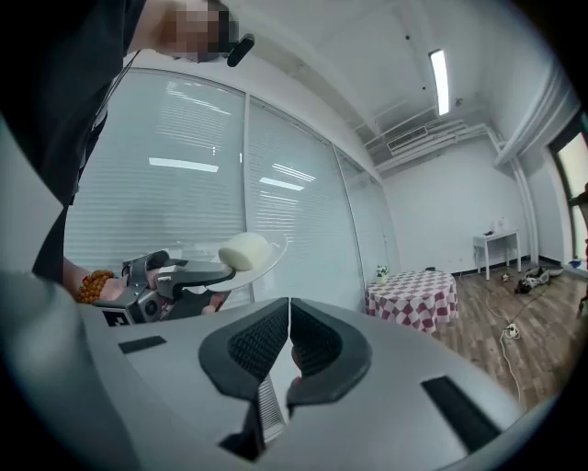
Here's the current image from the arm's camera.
Can you tell how far the surface at column 320, row 137 is from the camera (m)? Return JSON. Answer: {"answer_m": 1.388}
Does the surface at column 235, row 123 lie beyond 1.7 m of the camera? Return JSON. Answer: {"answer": false}
Tell me the distance from the viewpoint to the surface at column 231, row 210. Report lengths in m. Return JSON. Answer: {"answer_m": 0.618}
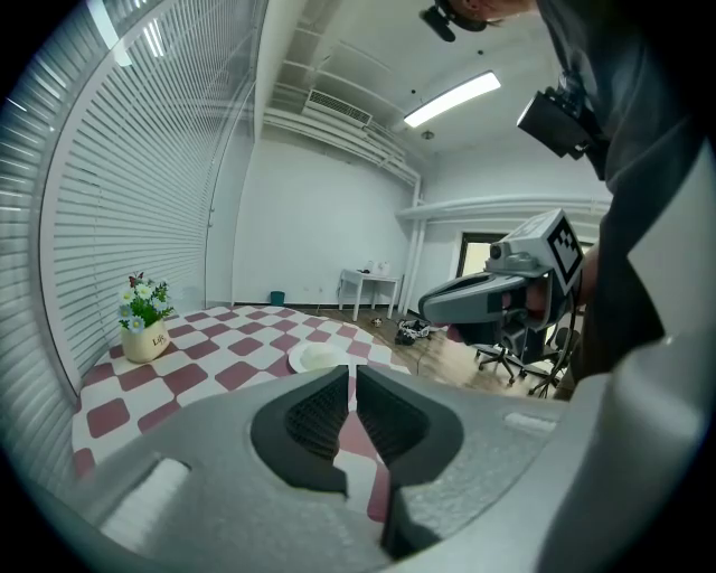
Can you tell how far the surface at column 299, row 204 is from the camera (m)? Return JSON. Answer: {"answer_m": 2.349}
Does the plate located at column 320, row 358 lie beyond 0.9 m of the camera? Return JSON. Answer: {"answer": false}
Tell me the distance from the viewpoint to the white side table located at column 354, row 275. Report lengths in m. Return JSON. Answer: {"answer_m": 2.709}
